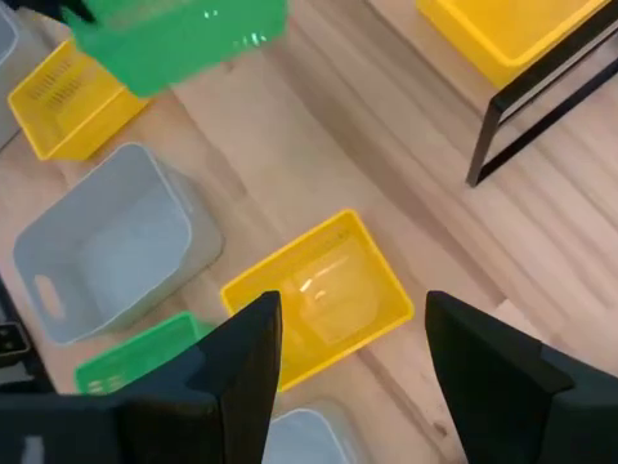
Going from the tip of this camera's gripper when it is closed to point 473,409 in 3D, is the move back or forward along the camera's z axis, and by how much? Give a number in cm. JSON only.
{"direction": "back", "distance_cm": 2.9}

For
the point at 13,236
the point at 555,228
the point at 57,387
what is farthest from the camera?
the point at 13,236

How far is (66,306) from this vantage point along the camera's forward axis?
52.1cm

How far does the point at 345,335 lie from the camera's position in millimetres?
417

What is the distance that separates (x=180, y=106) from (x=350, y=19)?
229 mm

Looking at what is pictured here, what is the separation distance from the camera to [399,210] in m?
0.427

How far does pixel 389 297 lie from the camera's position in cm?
40.8

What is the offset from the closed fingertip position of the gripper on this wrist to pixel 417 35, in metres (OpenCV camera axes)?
(0.065, -0.160, 0.187)

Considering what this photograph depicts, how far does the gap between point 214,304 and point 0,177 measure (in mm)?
382

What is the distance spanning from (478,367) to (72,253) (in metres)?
0.556

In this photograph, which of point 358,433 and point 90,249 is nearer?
point 358,433

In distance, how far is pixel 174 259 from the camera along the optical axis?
0.489m

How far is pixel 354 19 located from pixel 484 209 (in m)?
0.260

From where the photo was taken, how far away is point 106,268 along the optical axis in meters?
0.513

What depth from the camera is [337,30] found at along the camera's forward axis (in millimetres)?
478

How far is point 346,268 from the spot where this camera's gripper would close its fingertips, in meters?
0.320

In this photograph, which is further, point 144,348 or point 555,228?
point 144,348

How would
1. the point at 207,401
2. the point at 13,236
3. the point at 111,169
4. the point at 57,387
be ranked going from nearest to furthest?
the point at 207,401 < the point at 111,169 < the point at 57,387 < the point at 13,236

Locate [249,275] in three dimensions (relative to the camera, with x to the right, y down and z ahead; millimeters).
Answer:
(-58, 42, 405)

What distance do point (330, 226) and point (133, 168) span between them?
0.771ft

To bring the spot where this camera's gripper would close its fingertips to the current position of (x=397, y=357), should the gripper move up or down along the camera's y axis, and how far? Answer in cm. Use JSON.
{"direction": "down", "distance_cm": 10.4}

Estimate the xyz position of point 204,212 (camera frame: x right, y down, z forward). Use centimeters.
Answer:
(-11.7, -2.2, 46.8)

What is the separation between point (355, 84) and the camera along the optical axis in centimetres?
46.2

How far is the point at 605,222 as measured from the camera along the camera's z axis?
0.373 meters

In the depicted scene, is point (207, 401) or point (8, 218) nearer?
point (207, 401)

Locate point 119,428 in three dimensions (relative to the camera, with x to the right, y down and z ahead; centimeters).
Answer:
(-1.6, 1.6, 3.4)

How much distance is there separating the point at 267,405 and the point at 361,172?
1.241 feet
